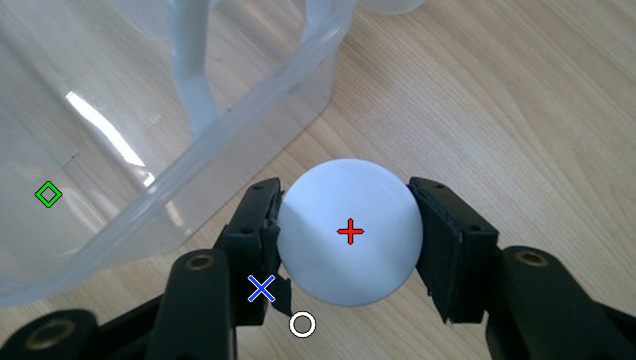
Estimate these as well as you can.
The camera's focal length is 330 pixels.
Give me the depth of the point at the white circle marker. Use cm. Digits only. 20.0
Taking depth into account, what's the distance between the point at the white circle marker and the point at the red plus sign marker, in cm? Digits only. 13.7
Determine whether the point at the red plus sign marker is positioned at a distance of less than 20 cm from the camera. Yes
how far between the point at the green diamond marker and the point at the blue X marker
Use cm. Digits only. 21.3
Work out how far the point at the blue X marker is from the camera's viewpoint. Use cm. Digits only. 7.5
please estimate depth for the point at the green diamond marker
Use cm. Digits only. 21.1
